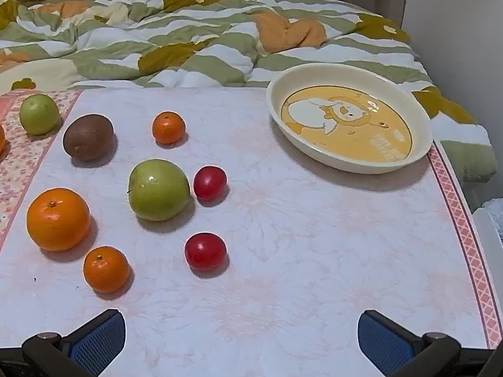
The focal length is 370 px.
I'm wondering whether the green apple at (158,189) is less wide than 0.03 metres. no
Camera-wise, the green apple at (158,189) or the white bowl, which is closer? the green apple
